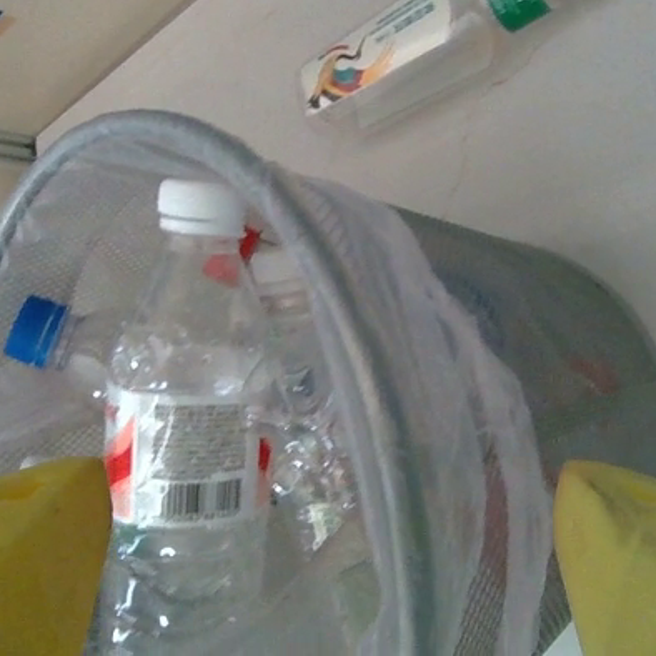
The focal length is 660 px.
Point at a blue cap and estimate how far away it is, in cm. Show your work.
Pixel: (32, 338)
Edges: (22, 362), (48, 299)
Apparent size = √((48 - 22)² + (362 - 299)²) = 68 px
True size ≈ 3.0 cm
Depth = focal length × true size / apparent size = 660 × 3.0 / 68 = 29.1 cm
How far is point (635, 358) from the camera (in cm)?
33.3
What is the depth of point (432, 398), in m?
0.147
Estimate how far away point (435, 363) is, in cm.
15.4
